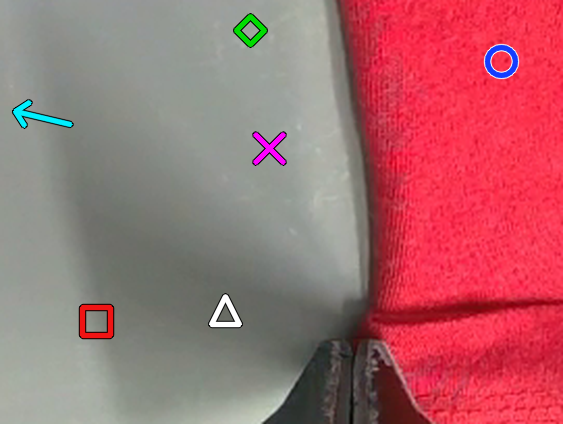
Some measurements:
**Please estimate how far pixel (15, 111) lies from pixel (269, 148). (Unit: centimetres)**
3.7 centimeters

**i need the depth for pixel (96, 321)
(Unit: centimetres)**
12.8 centimeters

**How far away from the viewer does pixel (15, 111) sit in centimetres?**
10.9 centimeters

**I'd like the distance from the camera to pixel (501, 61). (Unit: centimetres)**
12.9 centimeters

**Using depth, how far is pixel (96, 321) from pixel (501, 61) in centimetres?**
7.6 centimeters

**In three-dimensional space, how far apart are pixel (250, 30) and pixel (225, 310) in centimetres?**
4.7 centimeters

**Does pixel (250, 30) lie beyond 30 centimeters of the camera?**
No

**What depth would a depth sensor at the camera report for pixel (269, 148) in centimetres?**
12.5 centimeters

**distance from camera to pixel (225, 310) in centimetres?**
13.6 centimeters

